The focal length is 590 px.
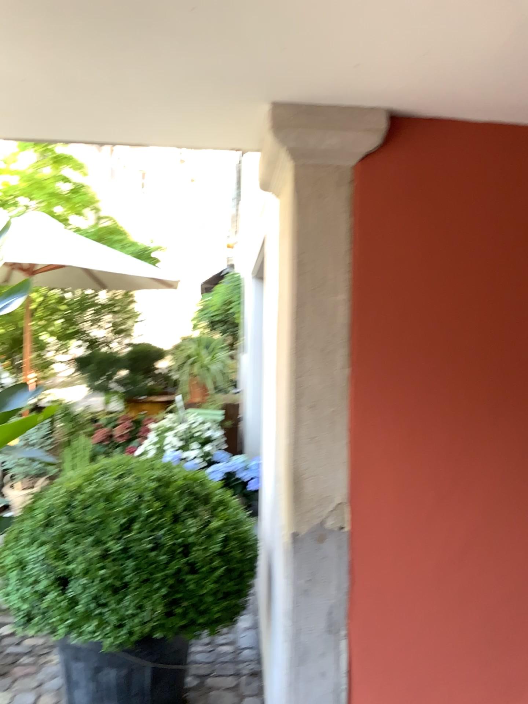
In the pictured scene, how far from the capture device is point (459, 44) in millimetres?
1338

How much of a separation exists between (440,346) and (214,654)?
1.78 m

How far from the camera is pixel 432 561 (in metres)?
1.80

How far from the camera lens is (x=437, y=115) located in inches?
69.2

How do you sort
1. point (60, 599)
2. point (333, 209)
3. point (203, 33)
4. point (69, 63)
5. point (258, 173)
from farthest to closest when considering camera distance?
point (258, 173)
point (60, 599)
point (333, 209)
point (69, 63)
point (203, 33)

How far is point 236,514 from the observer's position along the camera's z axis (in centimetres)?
221

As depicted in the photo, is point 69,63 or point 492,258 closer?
point 69,63

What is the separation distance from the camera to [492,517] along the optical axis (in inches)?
71.3

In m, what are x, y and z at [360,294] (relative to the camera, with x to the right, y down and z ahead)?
(0.29, -0.17, 1.78)

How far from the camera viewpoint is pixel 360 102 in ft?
5.48

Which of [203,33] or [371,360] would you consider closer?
[203,33]

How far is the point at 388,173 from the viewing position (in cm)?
178

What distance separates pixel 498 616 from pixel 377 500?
524 mm

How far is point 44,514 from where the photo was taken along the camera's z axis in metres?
2.06

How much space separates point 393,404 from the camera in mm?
1790

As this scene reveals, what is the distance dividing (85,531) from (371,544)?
934 mm

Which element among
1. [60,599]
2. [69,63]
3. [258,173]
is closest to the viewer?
[69,63]

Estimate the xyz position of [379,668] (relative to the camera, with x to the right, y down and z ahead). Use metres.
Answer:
(0.35, 0.97, 1.79)

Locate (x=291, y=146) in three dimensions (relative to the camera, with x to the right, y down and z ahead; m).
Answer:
(0.08, -0.60, 1.73)

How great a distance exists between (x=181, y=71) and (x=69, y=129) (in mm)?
561

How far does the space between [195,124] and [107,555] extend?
4.59 feet

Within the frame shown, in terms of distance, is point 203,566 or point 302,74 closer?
point 302,74

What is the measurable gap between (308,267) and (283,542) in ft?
2.74
